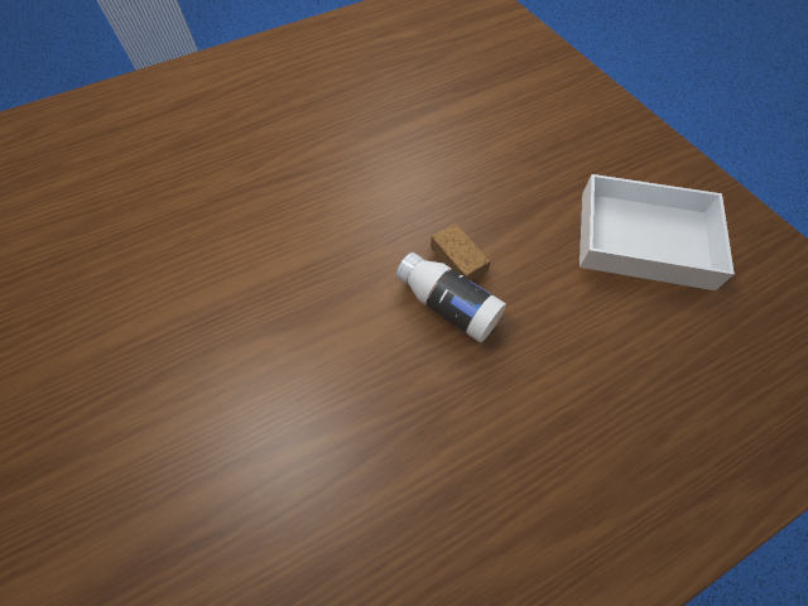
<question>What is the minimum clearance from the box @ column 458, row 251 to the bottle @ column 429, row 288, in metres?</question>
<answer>About 0.006 m</answer>
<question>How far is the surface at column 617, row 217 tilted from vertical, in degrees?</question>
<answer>About 90°</answer>
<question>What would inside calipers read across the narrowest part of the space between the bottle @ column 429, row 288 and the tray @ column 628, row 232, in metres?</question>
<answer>About 0.106 m</answer>
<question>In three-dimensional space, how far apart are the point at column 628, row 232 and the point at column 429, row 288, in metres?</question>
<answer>About 0.241 m</answer>
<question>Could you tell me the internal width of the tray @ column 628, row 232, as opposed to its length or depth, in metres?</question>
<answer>About 0.098 m</answer>
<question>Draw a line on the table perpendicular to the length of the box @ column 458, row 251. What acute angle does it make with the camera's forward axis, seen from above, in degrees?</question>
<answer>About 56°</answer>
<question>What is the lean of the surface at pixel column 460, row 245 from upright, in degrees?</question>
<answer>About 90°</answer>
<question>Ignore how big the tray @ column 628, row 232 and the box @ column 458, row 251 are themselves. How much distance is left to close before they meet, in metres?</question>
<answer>About 0.097 m</answer>
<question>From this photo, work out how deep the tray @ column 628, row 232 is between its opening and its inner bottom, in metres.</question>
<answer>About 0.028 m</answer>
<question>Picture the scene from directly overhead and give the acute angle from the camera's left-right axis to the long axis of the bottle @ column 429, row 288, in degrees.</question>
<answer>About 39°</answer>
